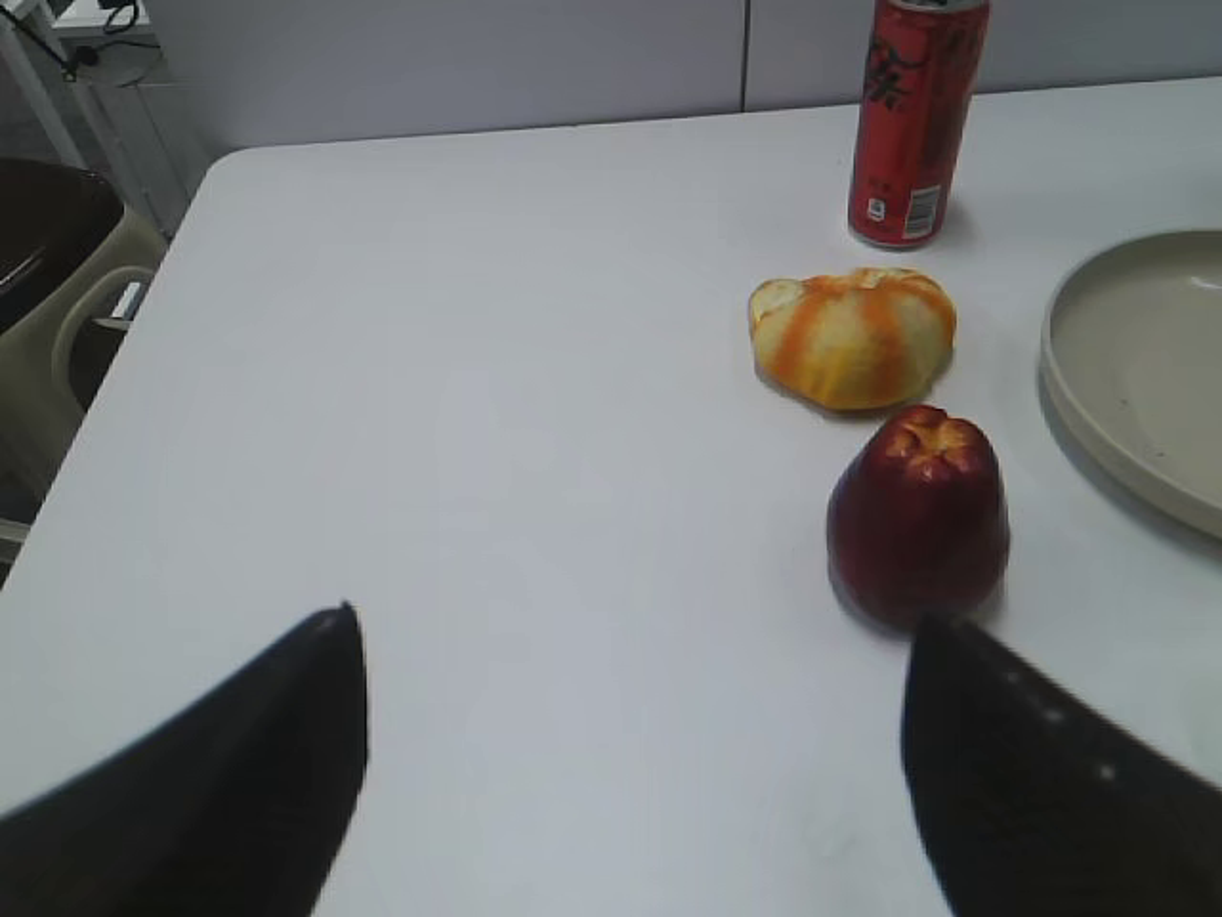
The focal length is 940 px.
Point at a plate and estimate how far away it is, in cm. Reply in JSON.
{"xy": [1131, 358], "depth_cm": 46.0}
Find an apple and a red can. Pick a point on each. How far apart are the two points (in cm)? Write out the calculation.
Apple: pixel (919, 524), depth ≈ 33.3 cm
Red can: pixel (927, 42), depth ≈ 45.2 cm
Gap across the image ≈ 22.2 cm
Depth gap = 45.2 − 33.3 = 11.9 cm
Distance = √(gap across the image² + depth gap²) = √(22.2² + 11.9²) = 25.2 cm
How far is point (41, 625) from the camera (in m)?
0.393
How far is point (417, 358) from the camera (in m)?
0.493
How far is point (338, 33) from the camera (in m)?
0.602
